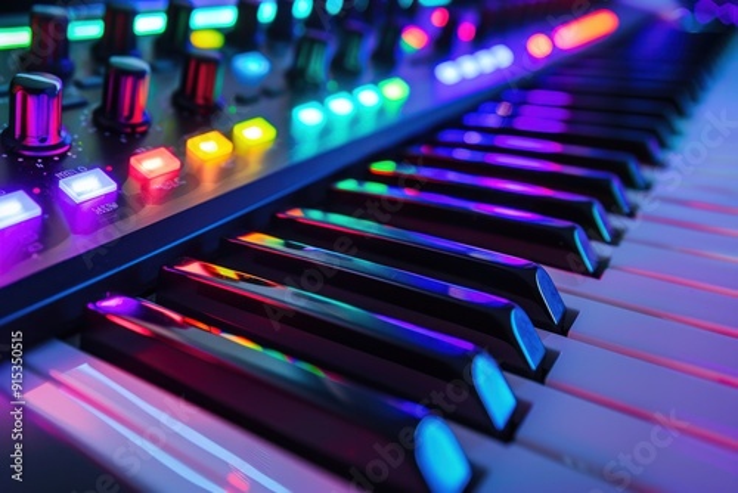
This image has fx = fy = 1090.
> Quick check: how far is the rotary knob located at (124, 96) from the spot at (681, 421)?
They're about 5.4 inches apart.
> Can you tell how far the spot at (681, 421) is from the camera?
Maybe 8.2 inches.
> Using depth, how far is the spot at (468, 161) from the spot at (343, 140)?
Somewhere around 2.0 inches.
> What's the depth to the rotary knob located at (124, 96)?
Roughly 9.6 inches.
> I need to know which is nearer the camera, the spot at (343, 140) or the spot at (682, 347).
The spot at (682, 347) is nearer the lens.
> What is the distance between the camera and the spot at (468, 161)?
Maybe 12.8 inches.
